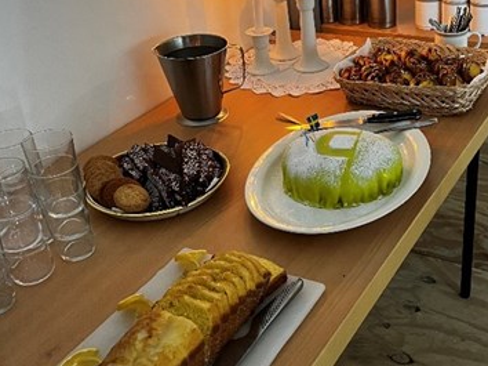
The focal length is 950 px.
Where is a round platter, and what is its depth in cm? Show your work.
Position in the image: (339, 218)
Opposite edges: (248, 206), (429, 167)
Apparent size = √((429 - 248)² + (206 - 167)²) = 185 px
Physical size ≈ 31.3 cm
Distance from the camera = focal length · physical size / apparent size = 950 · 31.3 / 185 = 160.7 cm
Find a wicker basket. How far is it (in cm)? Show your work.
Position in the image: (414, 94)
Opposite edges: (335, 79), (481, 90)
Apparent size = √((481 - 335)² + (90 - 79)²) = 146 px
Physical size ≈ 29.2 cm
Distance from the camera = focal length · physical size / apparent size = 950 · 29.2 / 146 = 190.0 cm
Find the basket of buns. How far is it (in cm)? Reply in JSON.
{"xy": [415, 75], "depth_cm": 196.3}
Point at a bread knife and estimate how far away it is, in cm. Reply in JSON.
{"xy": [241, 345], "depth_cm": 130.6}
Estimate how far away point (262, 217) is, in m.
1.558
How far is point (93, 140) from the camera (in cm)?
195.6
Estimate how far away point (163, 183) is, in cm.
163.3
